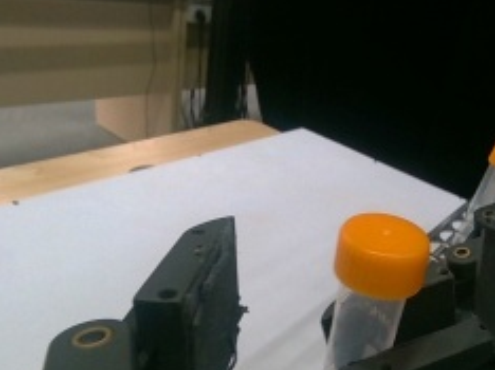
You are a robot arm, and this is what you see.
> Measure the width of the bright orange screw cap @ <383, 242> from the image.
19 mm
> what is distance of the bright orange screw cap @ <383, 242> to the camera
99 mm
